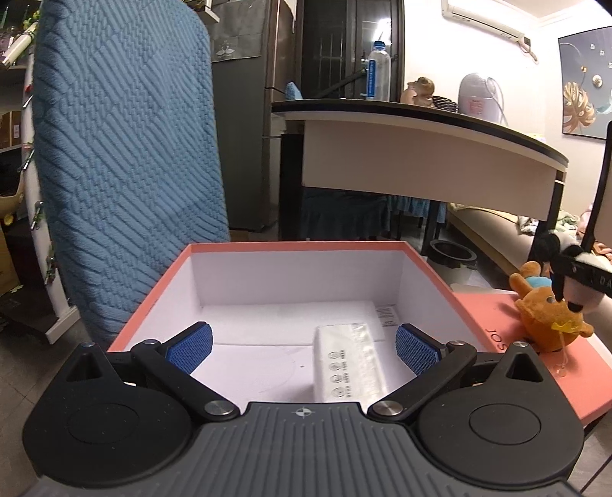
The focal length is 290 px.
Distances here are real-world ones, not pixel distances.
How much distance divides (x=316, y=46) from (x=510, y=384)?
268.2 cm

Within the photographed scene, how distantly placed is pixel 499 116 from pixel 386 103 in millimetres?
315

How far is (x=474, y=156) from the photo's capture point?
0.527 m

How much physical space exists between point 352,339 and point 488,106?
63.8 centimetres

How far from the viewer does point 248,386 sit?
0.316m

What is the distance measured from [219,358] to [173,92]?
0.370 m

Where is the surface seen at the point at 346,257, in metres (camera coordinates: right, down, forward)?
(0.066, 0.001, 0.426)

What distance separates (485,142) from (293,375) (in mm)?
528

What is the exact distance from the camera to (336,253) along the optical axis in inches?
16.66

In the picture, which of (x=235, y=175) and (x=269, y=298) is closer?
(x=269, y=298)

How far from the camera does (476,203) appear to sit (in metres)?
0.583

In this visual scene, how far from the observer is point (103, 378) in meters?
0.061

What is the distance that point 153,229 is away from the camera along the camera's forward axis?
0.999 feet

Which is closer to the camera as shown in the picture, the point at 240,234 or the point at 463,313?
the point at 463,313

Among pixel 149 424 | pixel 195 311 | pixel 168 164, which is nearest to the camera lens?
pixel 149 424

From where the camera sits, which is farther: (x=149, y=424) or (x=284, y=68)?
(x=284, y=68)

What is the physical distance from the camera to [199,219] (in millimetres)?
437

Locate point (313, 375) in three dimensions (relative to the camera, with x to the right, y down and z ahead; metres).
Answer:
(0.013, 0.146, 0.332)

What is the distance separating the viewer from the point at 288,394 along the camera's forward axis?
306 mm

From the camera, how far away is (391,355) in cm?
36.2

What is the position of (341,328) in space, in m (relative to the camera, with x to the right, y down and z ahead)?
(0.039, 0.072, 0.280)

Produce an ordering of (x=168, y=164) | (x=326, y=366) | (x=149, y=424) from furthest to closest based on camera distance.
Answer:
(x=168, y=164) > (x=326, y=366) > (x=149, y=424)

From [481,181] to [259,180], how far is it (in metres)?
1.482
